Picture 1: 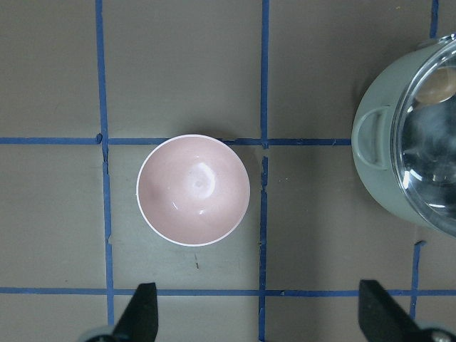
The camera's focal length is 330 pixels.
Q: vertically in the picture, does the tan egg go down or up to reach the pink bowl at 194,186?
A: down
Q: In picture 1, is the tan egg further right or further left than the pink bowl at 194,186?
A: right
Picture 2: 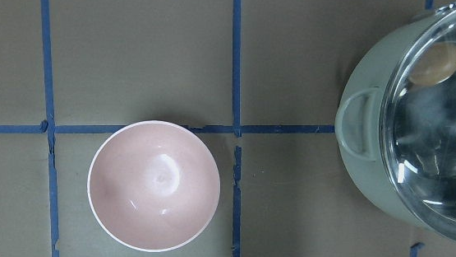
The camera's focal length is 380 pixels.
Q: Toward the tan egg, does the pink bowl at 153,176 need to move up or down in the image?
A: up
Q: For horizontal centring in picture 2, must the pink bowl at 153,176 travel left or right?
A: right
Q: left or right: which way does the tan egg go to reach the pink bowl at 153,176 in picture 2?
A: left
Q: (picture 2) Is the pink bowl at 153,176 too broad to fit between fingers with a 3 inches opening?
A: yes
